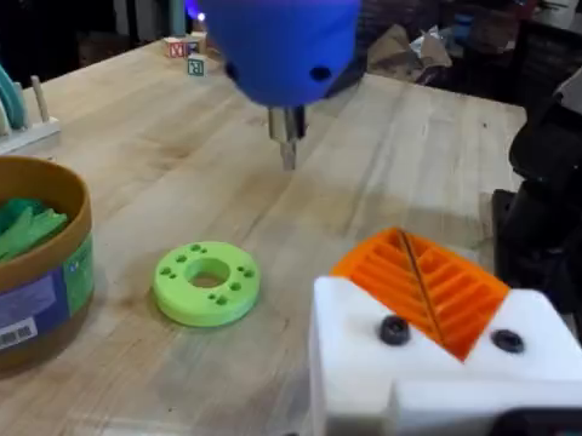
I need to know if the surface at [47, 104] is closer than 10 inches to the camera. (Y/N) N
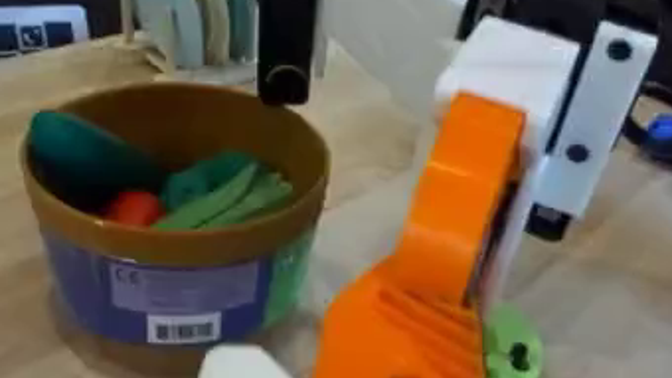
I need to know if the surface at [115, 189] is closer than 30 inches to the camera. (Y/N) Y
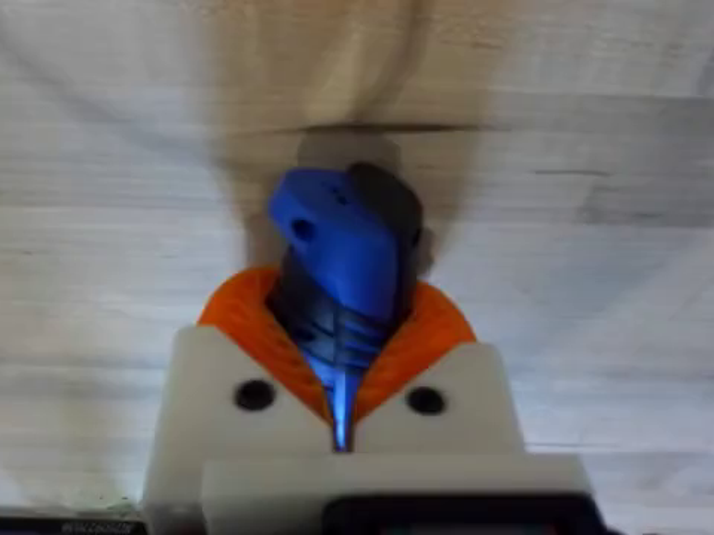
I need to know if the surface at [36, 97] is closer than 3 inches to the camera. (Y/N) N
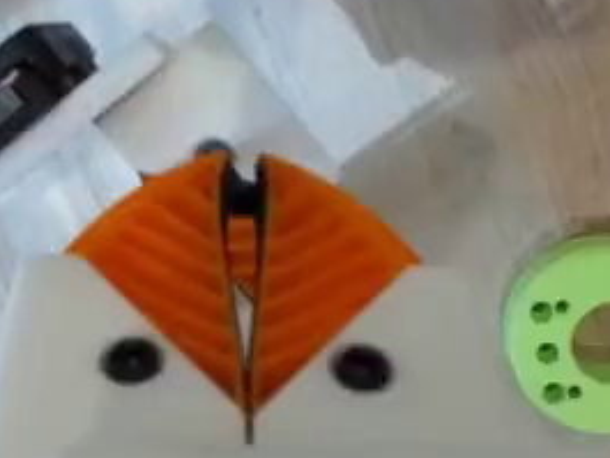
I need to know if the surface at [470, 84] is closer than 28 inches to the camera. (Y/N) Y
